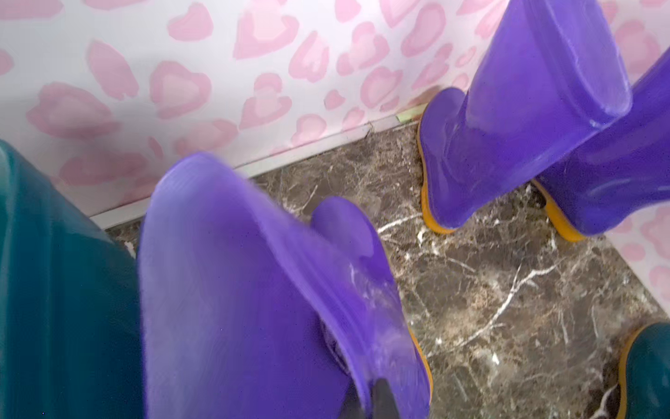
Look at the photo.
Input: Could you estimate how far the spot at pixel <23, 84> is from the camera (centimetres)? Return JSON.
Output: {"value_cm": 27.4}
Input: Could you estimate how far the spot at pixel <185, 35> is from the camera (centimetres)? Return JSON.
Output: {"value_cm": 29.7}
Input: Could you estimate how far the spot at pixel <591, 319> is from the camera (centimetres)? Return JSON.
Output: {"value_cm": 40.8}
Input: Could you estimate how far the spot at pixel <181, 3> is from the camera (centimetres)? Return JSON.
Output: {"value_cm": 27.5}
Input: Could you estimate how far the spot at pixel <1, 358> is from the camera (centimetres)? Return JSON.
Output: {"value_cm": 9.6}
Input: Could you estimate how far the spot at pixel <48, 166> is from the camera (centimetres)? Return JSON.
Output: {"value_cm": 33.9}
